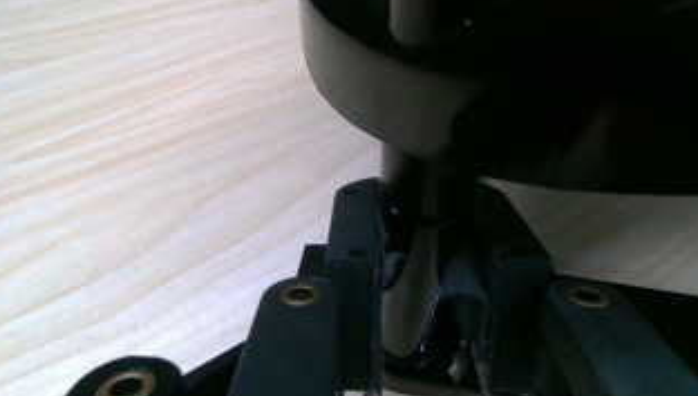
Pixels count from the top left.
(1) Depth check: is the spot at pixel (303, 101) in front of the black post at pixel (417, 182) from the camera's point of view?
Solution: No
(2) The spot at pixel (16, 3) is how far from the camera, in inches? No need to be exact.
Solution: It's about 10 inches away.
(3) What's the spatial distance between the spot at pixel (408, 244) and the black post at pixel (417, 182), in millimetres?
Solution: ~14 millimetres
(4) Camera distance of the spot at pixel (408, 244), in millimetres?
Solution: I'd estimate 93 millimetres.
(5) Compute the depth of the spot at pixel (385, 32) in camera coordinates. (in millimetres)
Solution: I'd say 60 millimetres.
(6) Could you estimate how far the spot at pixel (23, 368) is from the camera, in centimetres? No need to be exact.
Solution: It's about 14 centimetres away.
